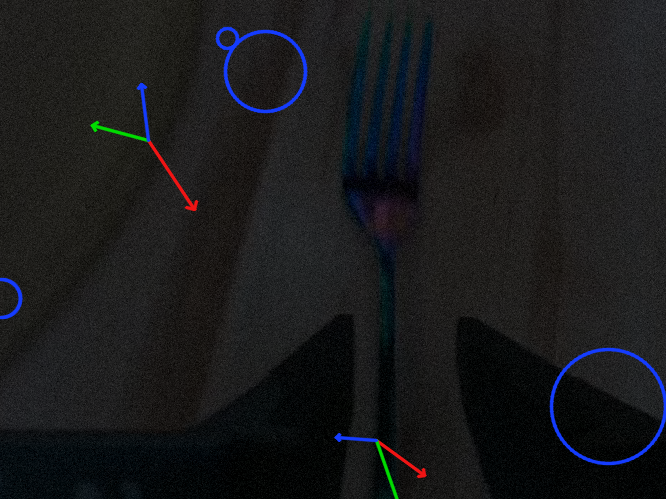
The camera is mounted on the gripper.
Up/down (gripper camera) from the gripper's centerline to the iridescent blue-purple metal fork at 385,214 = up
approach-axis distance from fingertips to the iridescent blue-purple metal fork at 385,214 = 3.6 centimetres
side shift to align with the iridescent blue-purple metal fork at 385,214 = left: 0.6 centimetres
